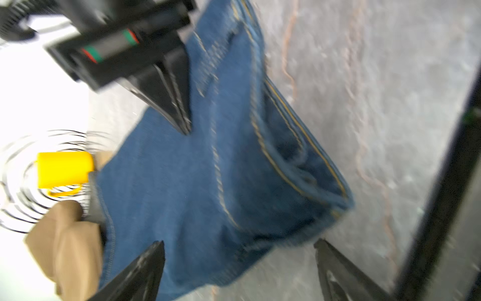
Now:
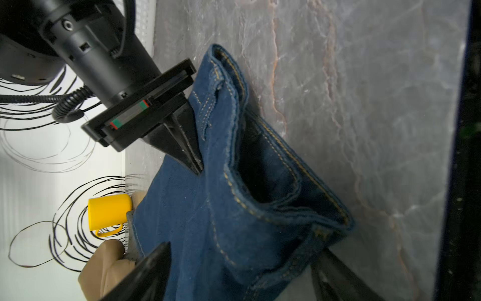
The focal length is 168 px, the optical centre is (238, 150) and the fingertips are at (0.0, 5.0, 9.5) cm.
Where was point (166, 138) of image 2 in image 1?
[156, 85]
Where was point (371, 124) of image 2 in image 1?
[386, 97]
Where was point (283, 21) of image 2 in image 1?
out of view
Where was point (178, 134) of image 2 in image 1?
[169, 85]
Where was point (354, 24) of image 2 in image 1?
out of view
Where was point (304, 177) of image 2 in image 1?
[309, 145]
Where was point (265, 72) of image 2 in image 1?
[280, 28]
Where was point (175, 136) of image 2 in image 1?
[166, 84]
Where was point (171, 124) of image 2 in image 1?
[162, 69]
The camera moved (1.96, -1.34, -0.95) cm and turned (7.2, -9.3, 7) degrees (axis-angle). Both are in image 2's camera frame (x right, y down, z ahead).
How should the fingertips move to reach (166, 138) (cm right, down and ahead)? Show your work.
Same point in image 1: (156, 85)
Lens distortion: small, but non-square pixels can throw off triangulation
Depth by eye: about 15.3 cm
Right of the camera = (x - centre x) * depth / focal length = (166 - 238) * 15.3 / 168 = -6.6 cm
Down from the camera = (y - centre y) * depth / focal length = (138 - 150) * 15.3 / 168 = -1.1 cm
From the fingertips = (right, down, depth) - fingertips = (-6.6, -1.1, 15.3) - (0.0, 5.0, 9.5) = (-6.6, -6.1, 5.8) cm
Between the fingers? no
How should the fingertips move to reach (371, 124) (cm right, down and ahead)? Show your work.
Same point in image 1: (386, 97)
Lens distortion: small
With the camera's turn undone = (386, 97) rotated by (-7.2, 9.3, -7) degrees = (427, 91)
Disparity in x = 427 - 371 = 56 px
Pixels from centre = 427 - 238 = 189 px
Depth = (focal length * move right - pixels from centre * move ahead) / disparity = (168 * 1.96 - 189 * (-0.95)) / 56 = (329.28 - (-179.55)) / 56 = 508.83 / 56 = 9.1 cm
Right of the camera = (x - centre x) * depth / focal length = (371 - 238) * 9.1 / 168 = 7.2 cm
Down from the camera = (y - centre y) * depth / focal length = (124 - 150) * 9.1 / 168 = -1.4 cm
From the fingertips = (right, down, depth) - fingertips = (7.2, -1.4, 9.1) - (0.0, 5.0, 9.5) = (7.2, -6.4, -0.4) cm
Between the fingers? no
